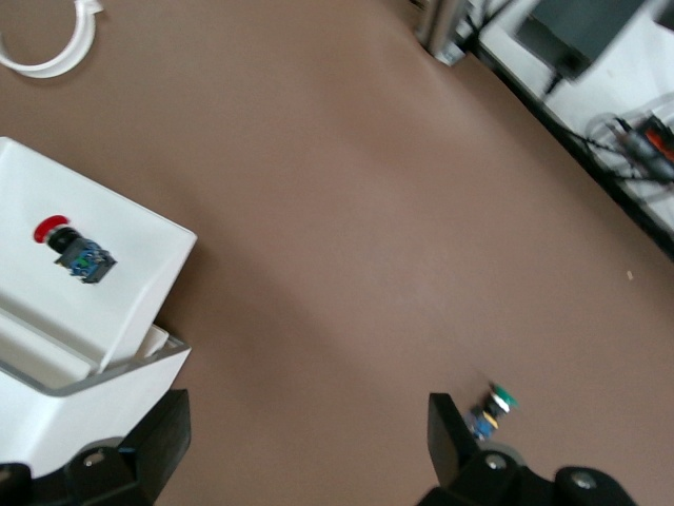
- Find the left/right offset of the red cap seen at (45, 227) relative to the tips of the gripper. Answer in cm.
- 30.2 cm to the left
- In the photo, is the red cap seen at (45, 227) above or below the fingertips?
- above
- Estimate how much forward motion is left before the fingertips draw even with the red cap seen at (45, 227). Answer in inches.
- approximately 11.0 in
